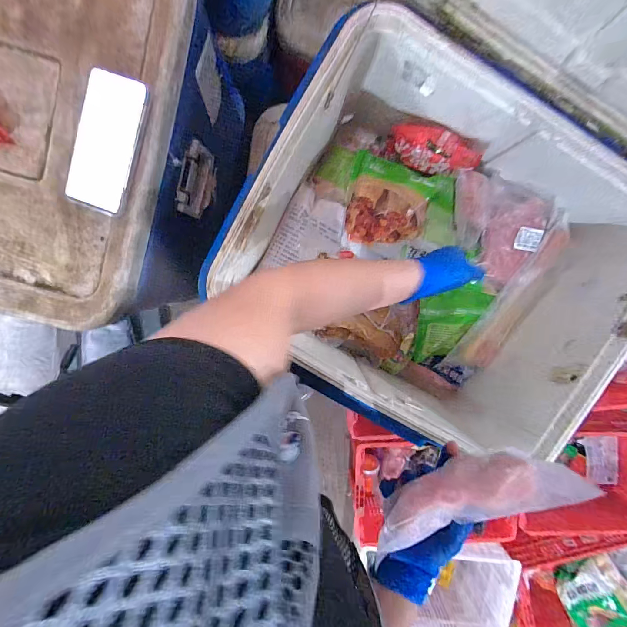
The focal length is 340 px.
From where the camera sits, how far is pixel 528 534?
1.35m

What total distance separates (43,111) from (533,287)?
843 millimetres

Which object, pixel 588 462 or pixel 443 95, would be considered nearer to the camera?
pixel 443 95

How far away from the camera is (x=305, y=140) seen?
0.50 metres

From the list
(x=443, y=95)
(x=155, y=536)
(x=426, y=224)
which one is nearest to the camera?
(x=155, y=536)

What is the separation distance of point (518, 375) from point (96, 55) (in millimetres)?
859

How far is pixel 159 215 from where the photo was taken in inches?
19.35

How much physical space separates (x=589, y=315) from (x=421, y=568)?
494 mm

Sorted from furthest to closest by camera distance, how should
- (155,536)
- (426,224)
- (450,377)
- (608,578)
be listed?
(608,578) > (450,377) > (426,224) > (155,536)

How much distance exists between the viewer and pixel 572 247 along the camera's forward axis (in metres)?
0.68

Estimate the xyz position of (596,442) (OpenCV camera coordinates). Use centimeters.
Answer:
(129.8, 59.4, 153.9)

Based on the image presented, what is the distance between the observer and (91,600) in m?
0.07

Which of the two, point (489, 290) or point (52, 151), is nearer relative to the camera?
point (52, 151)

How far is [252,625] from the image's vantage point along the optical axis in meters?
0.10

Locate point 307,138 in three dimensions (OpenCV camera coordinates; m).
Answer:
(-0.010, -0.265, 0.508)

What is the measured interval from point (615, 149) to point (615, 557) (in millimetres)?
1882

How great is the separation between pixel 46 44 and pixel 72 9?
54 mm

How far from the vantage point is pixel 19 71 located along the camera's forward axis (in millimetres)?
432

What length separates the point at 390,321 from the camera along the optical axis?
66.5 centimetres

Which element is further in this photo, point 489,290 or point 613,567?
point 613,567

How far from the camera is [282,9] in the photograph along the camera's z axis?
2.478ft

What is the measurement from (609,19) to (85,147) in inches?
25.27

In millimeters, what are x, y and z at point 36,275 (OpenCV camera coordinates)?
(-380, -53, 461)
